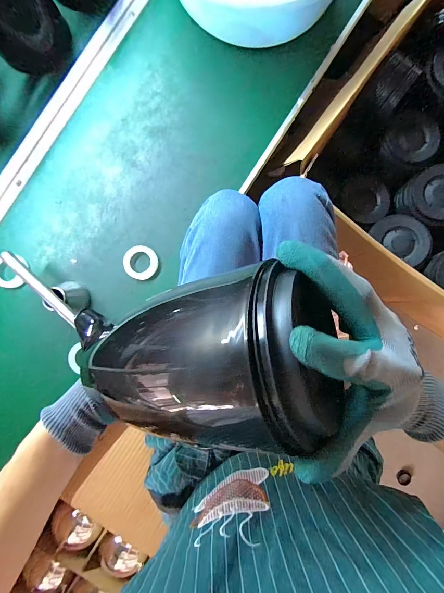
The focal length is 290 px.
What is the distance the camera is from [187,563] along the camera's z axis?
0.227m

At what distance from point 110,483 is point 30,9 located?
820 millimetres

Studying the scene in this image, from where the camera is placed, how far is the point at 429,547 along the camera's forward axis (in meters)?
0.196

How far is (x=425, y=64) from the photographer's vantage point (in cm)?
51.2

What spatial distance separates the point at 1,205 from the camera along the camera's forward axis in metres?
0.541

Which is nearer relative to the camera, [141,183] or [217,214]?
[217,214]

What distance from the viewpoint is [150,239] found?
536 millimetres

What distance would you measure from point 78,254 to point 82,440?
34.7cm

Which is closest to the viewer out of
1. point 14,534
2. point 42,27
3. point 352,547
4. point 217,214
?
point 352,547

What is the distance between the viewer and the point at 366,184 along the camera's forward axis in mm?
601

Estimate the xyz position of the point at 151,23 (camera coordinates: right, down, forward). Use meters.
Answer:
(-0.124, -0.495, 0.538)

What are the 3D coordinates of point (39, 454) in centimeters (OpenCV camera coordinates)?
(-15.9, 13.8, 27.2)

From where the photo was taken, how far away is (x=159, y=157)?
539 millimetres

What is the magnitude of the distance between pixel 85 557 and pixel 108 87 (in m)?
0.895

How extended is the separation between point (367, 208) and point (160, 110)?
463 mm

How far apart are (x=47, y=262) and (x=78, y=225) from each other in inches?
3.31

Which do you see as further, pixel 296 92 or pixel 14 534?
pixel 296 92

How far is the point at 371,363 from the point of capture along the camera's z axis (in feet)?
0.519

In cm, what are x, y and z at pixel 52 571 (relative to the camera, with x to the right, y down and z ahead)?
(-33.2, 54.3, 61.1)

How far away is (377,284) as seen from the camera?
0.632 meters

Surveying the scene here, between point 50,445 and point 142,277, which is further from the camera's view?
point 142,277

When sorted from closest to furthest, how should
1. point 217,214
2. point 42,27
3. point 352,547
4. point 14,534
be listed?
point 352,547
point 14,534
point 217,214
point 42,27

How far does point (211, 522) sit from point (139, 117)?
1.995ft
